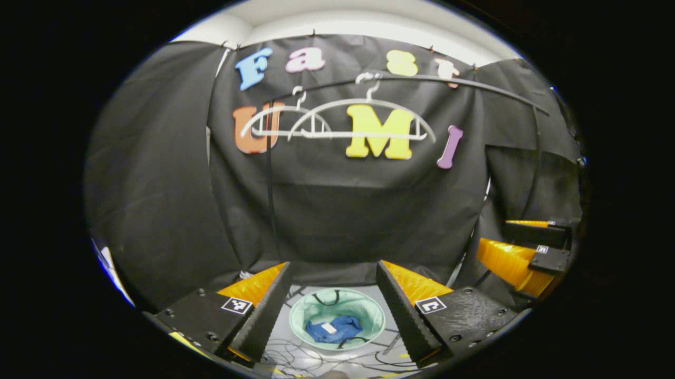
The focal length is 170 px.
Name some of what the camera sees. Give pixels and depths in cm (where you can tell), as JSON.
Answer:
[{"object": "green laundry hamper", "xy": [369, 316], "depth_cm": 47.1}, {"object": "blue garment", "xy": [334, 330]}]

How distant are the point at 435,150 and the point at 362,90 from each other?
48.7cm

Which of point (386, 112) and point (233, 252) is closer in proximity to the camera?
point (386, 112)

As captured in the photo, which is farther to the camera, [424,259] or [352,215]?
[424,259]

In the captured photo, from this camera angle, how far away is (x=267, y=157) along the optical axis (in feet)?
1.94

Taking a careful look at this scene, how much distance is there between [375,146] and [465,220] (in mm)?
741

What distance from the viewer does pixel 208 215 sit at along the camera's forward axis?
0.72 meters

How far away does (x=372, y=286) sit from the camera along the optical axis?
0.98 m

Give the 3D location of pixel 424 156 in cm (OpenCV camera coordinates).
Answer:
(42.9, -20.2, 72.5)

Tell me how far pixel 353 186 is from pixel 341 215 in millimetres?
179

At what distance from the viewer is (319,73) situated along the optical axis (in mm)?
628

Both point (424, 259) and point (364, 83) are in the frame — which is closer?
point (364, 83)

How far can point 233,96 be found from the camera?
0.64 m

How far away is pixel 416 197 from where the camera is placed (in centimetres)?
81.8

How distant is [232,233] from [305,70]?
43.57 inches

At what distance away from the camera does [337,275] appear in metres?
0.94

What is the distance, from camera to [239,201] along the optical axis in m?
0.83

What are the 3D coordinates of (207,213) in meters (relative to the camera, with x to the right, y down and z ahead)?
(-0.701, 0.130, 0.713)
